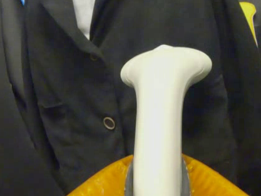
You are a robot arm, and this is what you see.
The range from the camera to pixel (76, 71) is 0.317 meters.
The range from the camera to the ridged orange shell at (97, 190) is 0.099 meters.
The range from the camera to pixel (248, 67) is 0.258 meters.
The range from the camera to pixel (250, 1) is 0.567 meters.
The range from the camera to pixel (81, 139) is 0.344 meters.
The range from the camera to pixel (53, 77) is 0.337 meters.
